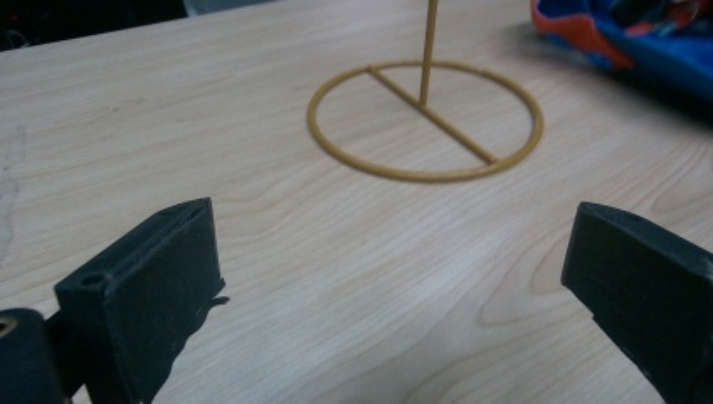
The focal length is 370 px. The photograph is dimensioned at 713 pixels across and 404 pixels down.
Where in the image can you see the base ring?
(426, 122)

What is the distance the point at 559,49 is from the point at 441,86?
0.454 ft

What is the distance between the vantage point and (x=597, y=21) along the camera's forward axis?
0.892ft

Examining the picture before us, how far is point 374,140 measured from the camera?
0.762ft

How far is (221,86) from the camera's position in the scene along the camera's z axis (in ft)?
0.98

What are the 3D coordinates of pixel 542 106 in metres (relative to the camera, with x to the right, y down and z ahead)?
(0.133, -0.067, 0.257)

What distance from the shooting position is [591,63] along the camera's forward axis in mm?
306

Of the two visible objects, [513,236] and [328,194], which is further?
[328,194]

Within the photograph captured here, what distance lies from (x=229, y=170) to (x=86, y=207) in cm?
7.7

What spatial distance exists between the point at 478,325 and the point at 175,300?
11.0 centimetres

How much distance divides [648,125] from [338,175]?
205 mm

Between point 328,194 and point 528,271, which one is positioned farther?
point 328,194

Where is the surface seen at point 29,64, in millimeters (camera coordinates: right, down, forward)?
(-314, -132, 349)

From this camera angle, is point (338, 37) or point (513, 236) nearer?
point (513, 236)

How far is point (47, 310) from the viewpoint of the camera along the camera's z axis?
14.6 cm

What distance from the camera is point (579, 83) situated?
281mm

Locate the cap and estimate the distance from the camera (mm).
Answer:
(638, 42), 250 mm

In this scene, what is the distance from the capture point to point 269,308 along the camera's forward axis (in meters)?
0.15

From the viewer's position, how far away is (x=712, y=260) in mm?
65
